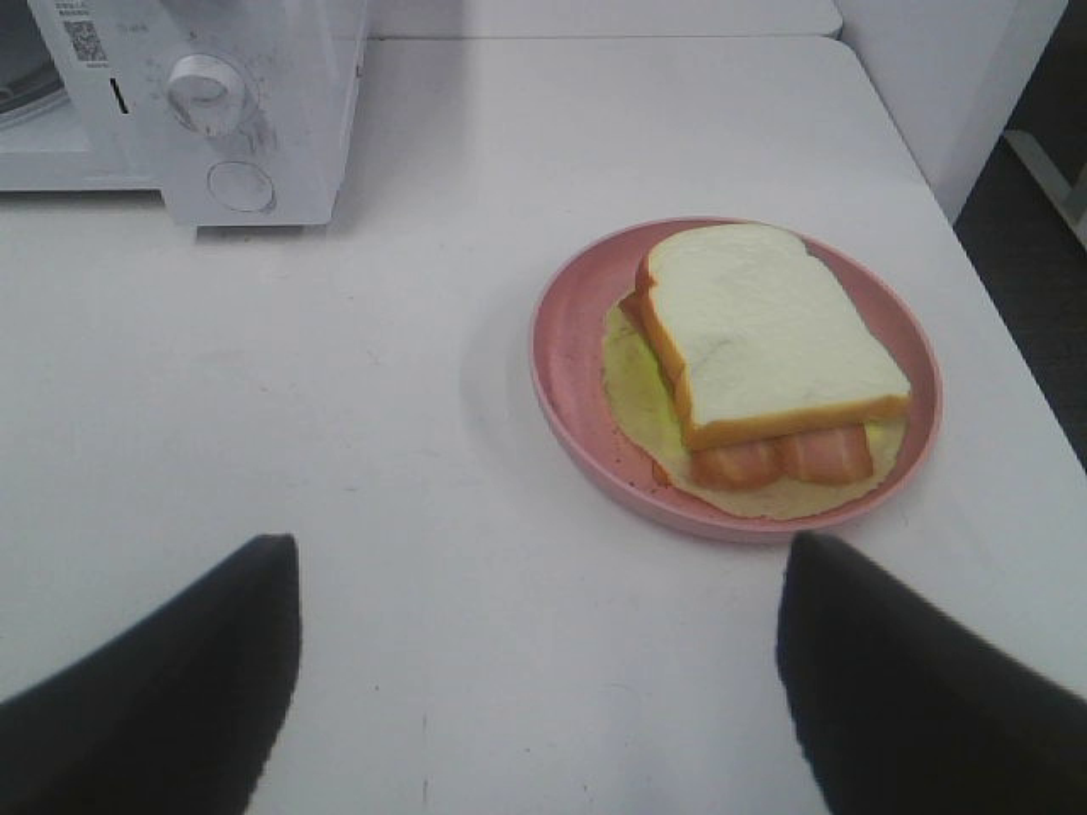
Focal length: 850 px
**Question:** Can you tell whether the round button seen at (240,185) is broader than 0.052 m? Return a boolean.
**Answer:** False

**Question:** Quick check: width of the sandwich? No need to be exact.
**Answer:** Something like 0.13 m.

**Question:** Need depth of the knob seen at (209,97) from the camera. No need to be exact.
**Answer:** That's 0.42 m.

